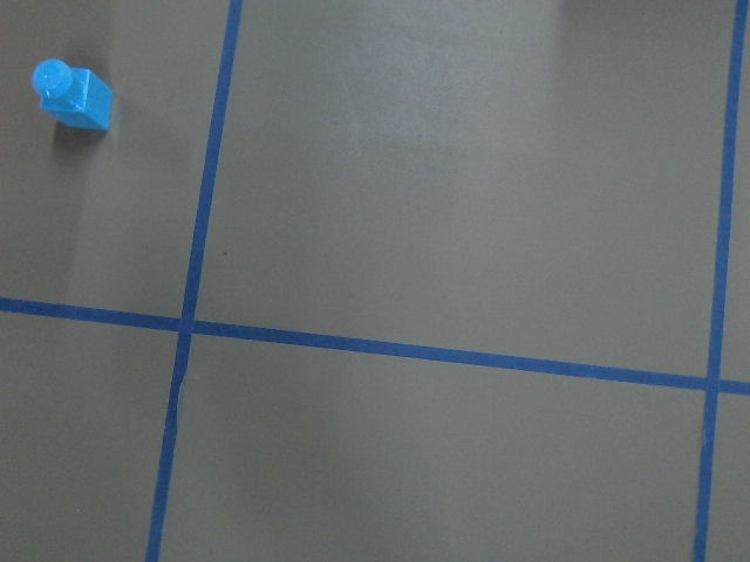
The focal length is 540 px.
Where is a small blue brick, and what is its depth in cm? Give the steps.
Pixel: (76, 98)
Edge pixels: (33, 83), (110, 108)
Size in the image = √((110 − 33)² + (108 − 83)²) = 81 px
Physical size ≈ 5.7 cm
Distance = focal length × physical size ÷ size in the image = 540 × 5.7 ÷ 81 = 38.0 cm
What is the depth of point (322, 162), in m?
0.41
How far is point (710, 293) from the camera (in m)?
0.42
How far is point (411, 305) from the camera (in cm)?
41.0
